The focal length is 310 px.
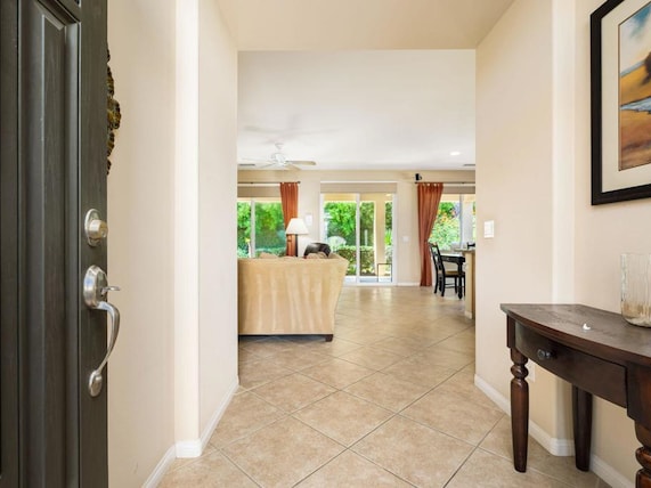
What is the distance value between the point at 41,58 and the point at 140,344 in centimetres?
101

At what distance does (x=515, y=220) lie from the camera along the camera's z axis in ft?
5.94

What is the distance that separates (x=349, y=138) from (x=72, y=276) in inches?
190

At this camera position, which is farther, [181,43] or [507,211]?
[507,211]

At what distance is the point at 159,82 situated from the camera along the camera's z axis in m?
1.32

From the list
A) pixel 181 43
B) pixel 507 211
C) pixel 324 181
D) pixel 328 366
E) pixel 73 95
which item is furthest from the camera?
pixel 324 181

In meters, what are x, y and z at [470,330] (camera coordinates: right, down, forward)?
(1.65, 0.98, 3.56)

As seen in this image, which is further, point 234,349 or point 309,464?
point 234,349

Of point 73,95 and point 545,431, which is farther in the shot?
point 545,431

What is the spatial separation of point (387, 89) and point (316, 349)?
9.33 ft

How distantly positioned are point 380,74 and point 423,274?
4.84 meters

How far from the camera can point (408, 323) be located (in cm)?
390

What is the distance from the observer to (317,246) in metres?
6.03

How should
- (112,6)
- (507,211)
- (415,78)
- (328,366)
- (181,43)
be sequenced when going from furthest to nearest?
1. (415,78)
2. (328,366)
3. (507,211)
4. (181,43)
5. (112,6)

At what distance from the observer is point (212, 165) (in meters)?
1.71

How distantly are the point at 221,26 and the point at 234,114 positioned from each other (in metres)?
0.50

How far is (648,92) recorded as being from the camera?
116 cm

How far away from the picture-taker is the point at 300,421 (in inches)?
69.5

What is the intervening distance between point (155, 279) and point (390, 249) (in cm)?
631

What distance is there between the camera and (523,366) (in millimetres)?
1335

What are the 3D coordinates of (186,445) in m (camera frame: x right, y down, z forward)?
(-0.67, 0.96, 1.47)

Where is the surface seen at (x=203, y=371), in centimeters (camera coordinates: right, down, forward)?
(-62, 64, 156)

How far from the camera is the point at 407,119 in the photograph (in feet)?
13.8
